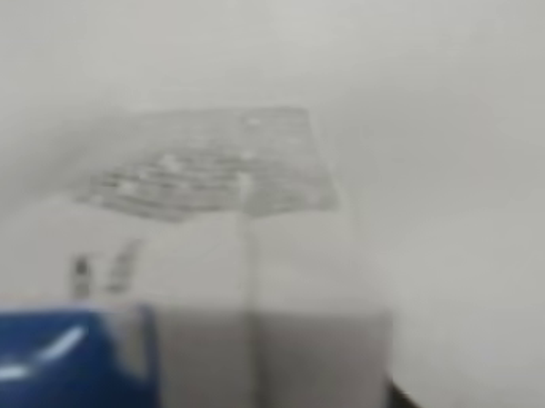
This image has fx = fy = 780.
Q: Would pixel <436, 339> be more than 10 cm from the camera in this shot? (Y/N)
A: Y
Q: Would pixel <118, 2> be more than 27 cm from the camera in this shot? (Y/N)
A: N
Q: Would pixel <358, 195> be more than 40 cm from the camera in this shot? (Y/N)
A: N
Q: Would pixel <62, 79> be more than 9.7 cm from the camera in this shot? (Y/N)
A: Y
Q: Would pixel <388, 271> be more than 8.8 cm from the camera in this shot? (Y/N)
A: Y
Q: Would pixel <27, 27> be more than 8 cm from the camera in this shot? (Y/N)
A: Y
